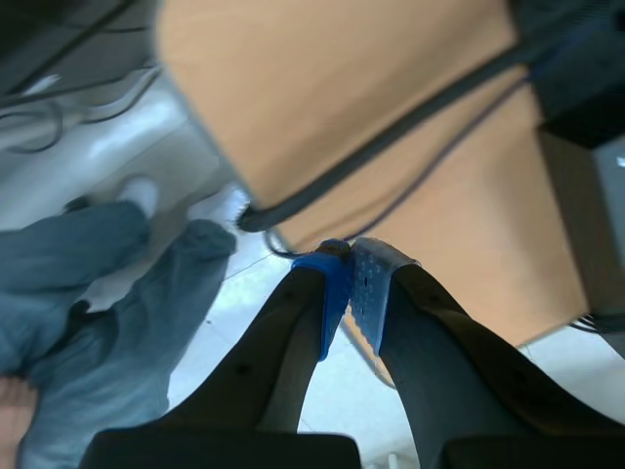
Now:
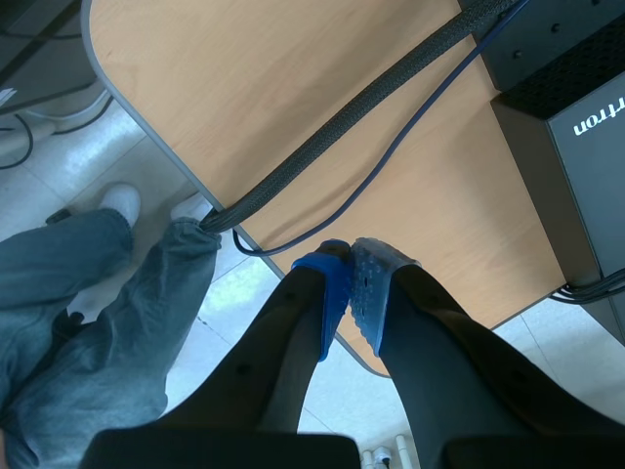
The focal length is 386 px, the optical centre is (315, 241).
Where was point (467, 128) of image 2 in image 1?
[507, 152]
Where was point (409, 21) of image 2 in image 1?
[463, 45]
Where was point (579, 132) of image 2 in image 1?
[622, 163]
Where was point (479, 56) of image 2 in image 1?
[528, 83]
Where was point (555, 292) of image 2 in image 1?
[576, 320]
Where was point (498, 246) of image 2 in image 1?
[525, 270]
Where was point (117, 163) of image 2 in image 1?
[140, 157]
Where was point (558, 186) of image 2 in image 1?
[596, 215]
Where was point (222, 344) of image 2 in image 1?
[223, 345]
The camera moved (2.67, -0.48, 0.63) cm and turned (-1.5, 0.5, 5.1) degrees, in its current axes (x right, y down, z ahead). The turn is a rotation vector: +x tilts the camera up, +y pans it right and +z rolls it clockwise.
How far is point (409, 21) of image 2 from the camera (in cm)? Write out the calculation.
In image 1: (463, 45)
Lens distortion: small
With the camera's turn undone = (463, 45) rotated by (1.5, -0.5, -5.1) degrees = (443, 20)
Shift in x = 443 − 409 = 34 px
Pixels from centre = 443 − 315 = 128 px
Depth = (focal length × move right − pixels from centre × move ahead) ÷ shift = (386 × 2.67 − 128 × 0.63) ÷ 34 = (1030.62 − 80.64) ÷ 34 = 949.98 ÷ 34 = 27.9 cm
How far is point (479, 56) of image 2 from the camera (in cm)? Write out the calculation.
In image 1: (528, 83)
Lens distortion: small
With the camera's turn undone = (528, 83) rotated by (1.5, -0.5, -5.1) degrees = (511, 53)
Shift in x = 511 − 479 = 32 px
Pixels from centre = 511 − 315 = 196 px
Depth = (focal length × move right − pixels from centre × move ahead) ÷ shift = (386 × 2.67 − 196 × 0.63) ÷ 32 = (1030.62 − 123.48) ÷ 32 = 907.14 ÷ 32 = 28.3 cm
